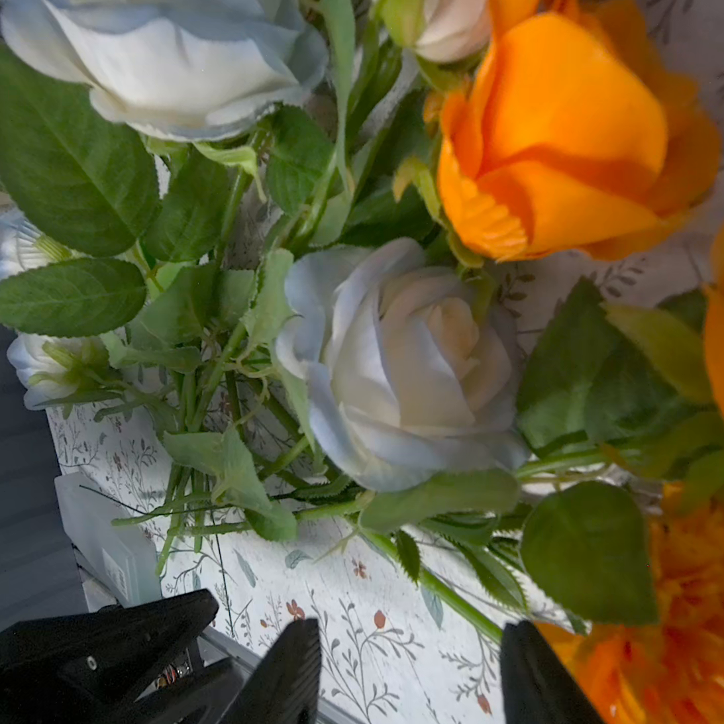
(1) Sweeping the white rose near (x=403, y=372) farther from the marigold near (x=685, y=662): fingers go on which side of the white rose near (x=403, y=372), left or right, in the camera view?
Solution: Right.
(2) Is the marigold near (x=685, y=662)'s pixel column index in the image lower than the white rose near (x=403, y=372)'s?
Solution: No.
